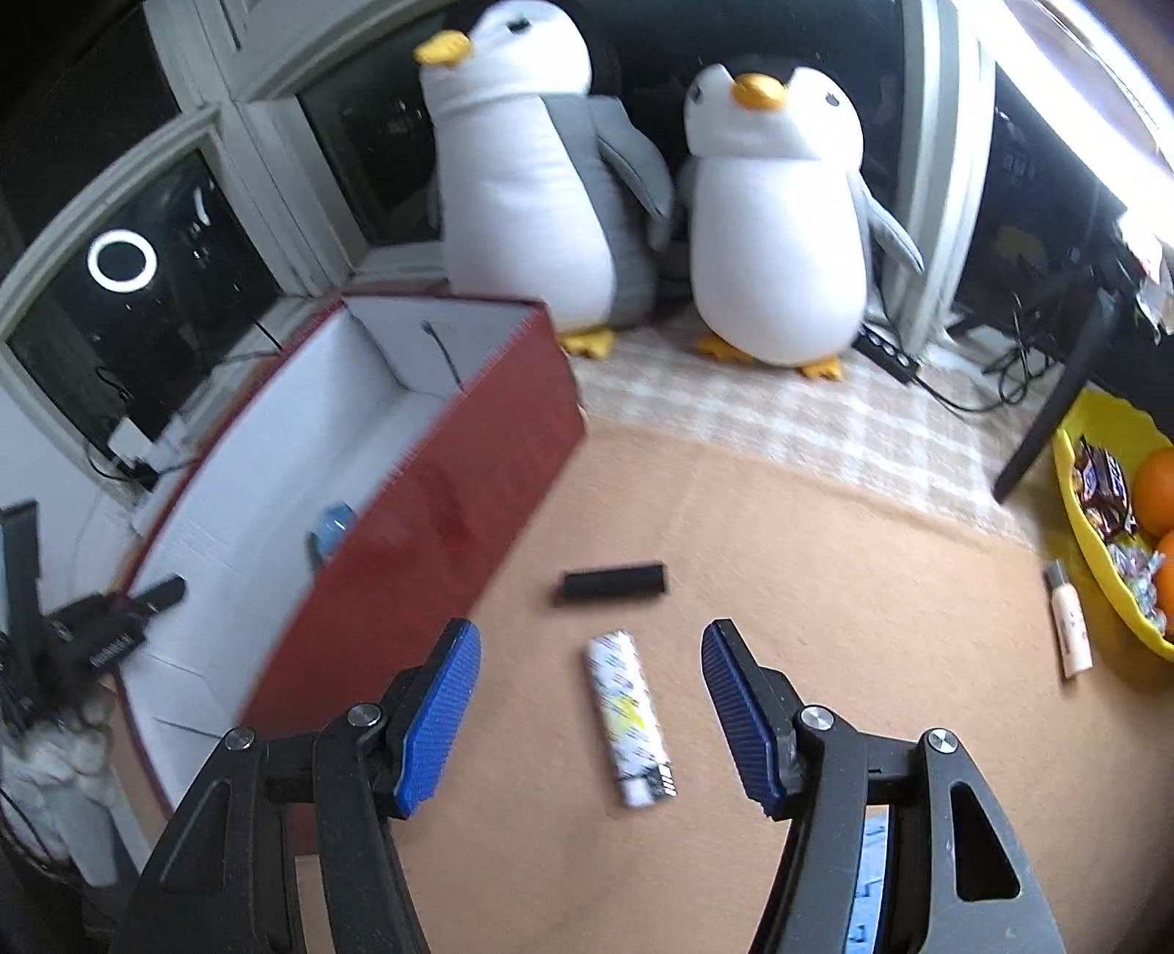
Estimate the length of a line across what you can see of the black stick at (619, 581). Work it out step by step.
Actual size ≈ 5.3 cm
Opposite edges: (558, 587), (666, 578)
Size in pixels = sqrt((666 - 558)^2 + (587 - 578)^2) = 108 px
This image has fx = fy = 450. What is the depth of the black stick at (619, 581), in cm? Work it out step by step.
Distance = focal length * actual size / size in pixels = 450 * 5.3 / 108 = 22.1 cm
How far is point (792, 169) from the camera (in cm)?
17.5
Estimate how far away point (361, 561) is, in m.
0.156
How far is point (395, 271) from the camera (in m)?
0.498
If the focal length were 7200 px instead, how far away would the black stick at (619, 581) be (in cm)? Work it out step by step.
Distance = focal length * actual size / size in pixels = 7200 * 5.3 / 108 = 353.3 cm
